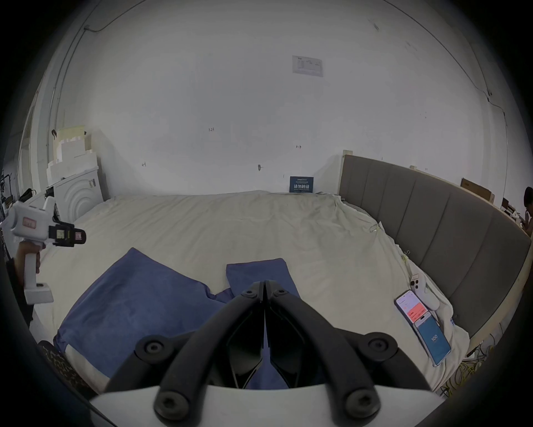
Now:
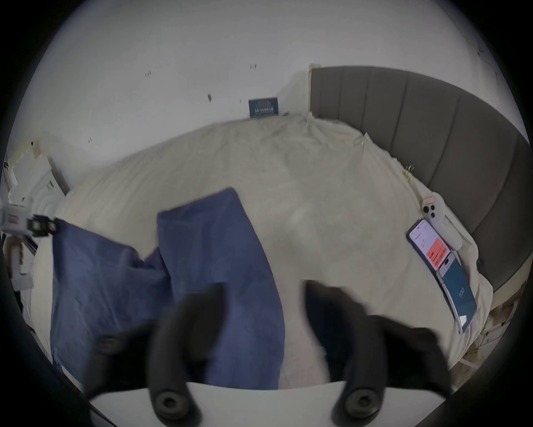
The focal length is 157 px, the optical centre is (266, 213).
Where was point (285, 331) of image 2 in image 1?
hidden
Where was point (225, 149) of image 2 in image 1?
[273, 223]
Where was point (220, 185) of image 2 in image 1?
[273, 254]
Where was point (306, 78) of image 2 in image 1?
[339, 162]
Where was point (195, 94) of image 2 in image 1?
[247, 161]
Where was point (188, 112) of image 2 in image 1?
[239, 174]
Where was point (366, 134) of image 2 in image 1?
[379, 223]
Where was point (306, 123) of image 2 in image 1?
[335, 208]
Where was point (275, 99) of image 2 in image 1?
[311, 178]
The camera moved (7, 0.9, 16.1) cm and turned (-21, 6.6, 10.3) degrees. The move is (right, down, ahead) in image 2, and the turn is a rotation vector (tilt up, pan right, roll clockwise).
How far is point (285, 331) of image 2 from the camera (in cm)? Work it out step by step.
Same point in image 1: hidden, so can't triangulate
Depth ~ 14.8 cm
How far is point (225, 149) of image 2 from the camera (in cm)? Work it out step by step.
Same point in image 1: (273, 223)
Lens distortion: too large to triangulate
Depth ~ 46.8 cm
